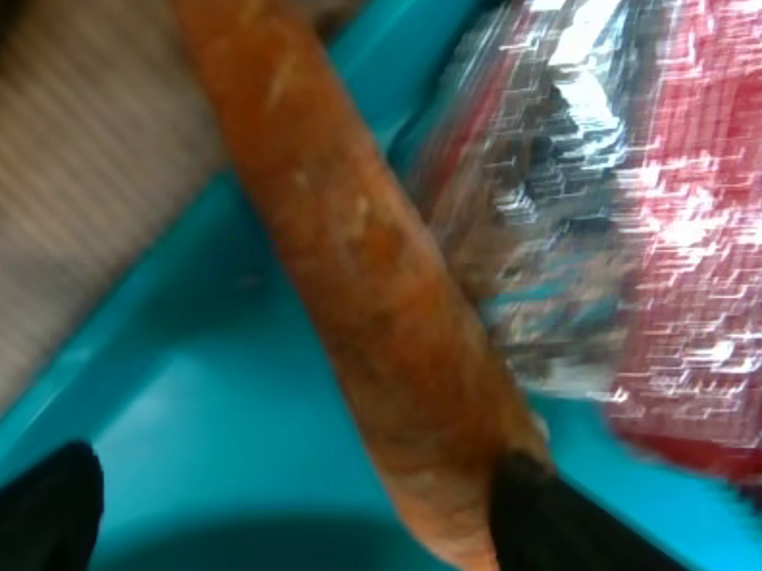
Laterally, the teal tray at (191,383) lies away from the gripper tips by two centimetres to the left.
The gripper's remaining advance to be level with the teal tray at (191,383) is three centimetres.
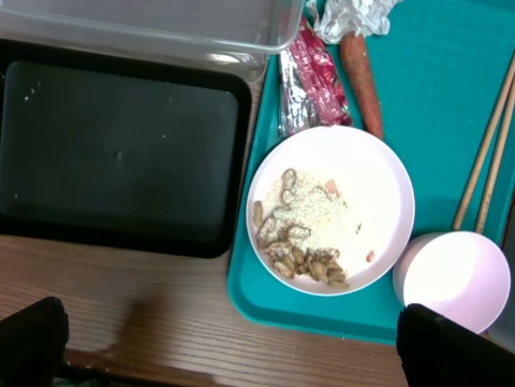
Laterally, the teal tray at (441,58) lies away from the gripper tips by twenty-three centimetres to the right.
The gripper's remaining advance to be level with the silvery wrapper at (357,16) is thirty-two centimetres.
